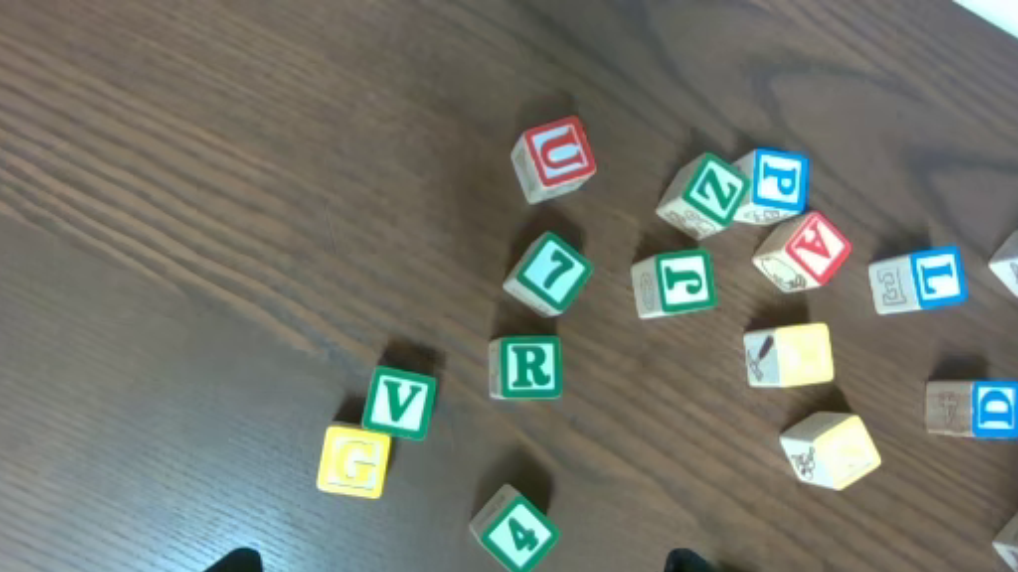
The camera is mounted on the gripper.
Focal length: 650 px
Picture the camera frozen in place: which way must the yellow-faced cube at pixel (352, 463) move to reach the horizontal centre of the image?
Right
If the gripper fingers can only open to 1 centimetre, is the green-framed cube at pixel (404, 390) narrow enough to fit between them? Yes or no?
No
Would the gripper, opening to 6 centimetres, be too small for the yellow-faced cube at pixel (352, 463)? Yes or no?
No
